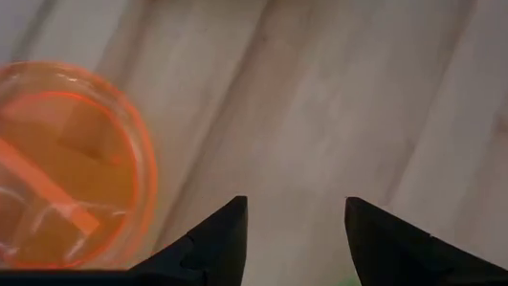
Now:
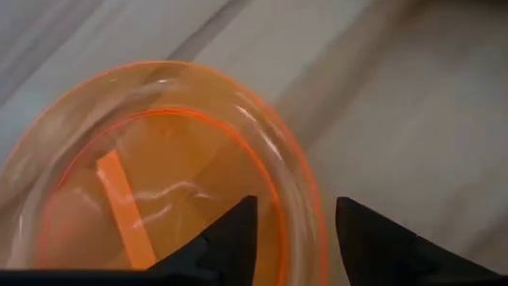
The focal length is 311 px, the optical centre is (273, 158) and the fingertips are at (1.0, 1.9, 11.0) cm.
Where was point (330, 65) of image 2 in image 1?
[120, 38]
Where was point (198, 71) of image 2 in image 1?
[38, 64]
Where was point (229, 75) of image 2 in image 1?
[61, 59]
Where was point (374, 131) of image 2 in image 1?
[156, 70]
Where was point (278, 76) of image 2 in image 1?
[92, 52]
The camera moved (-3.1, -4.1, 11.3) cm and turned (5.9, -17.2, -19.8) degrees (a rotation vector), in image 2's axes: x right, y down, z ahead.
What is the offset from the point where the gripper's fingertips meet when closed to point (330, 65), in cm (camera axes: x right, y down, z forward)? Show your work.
Match in image 1: (120, 38)
Lens distortion: small
Corrected for the turn = (120, 38) rotated by (-5.9, 17.2, 19.8) degrees = (263, 56)
Parallax in x = 263 - 330 = -67 px
Pixels from centre = 263 - 273 = -10 px
Depth = (focal length * move right - pixels from centre * move ahead) / parallax = (311 * (-3.1) - (-10) * 11.3) / (-67) = (-964.1 - (-113)) / (-67) = -851.1 / (-67) = 12.7 cm
Right of the camera = (x - centre x) * depth / focal length = (330 - 273) * 12.7 / 311 = 2.3 cm
Down from the camera = (y - centre y) * depth / focal length = (65 - 158) * 12.7 / 311 = -3.8 cm
From the fingertips = (right, down, depth) - fingertips = (2.3, -3.8, 12.7) - (1.0, 1.9, 11.0) = (1.3, -5.7, 1.7) cm
Is that point where the fingertips would close? no
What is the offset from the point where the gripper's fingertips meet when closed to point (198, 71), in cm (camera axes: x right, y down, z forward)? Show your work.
Match in image 1: (38, 64)
Lens distortion: small, but the point shifts too little to triangulate reliably
Depth ≈ 13.1 cm
Right of the camera = (x - centre x) * depth / focal length = (198 - 273) * 13.1 / 311 = -3.2 cm
Down from the camera = (y - centre y) * depth / focal length = (71 - 158) * 13.1 / 311 = -3.7 cm
From the fingertips = (right, down, depth) - fingertips = (-3.2, -3.7, 13.1) - (1.0, 1.9, 11.0) = (-4.2, -5.6, 2.1) cm
Is that point where the fingertips would close? no
